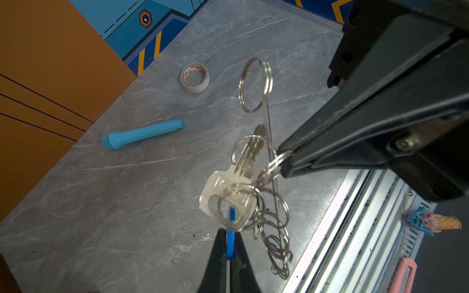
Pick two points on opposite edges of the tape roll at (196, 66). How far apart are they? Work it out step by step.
True size: about 10.3 cm
Opposite edges: (191, 63), (198, 92)
Apparent size = sqrt((198 - 191)^2 + (92 - 63)^2) = 30 px
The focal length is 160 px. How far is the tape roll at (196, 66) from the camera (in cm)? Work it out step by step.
Distance = focal length * true size / apparent size = 160 * 10.3 / 30 = 54.9 cm
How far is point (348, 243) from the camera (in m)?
0.378
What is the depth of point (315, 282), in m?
0.367
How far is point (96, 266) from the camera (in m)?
0.417
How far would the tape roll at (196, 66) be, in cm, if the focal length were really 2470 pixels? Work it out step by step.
Distance = focal length * true size / apparent size = 2470 * 10.3 / 30 = 848.0 cm
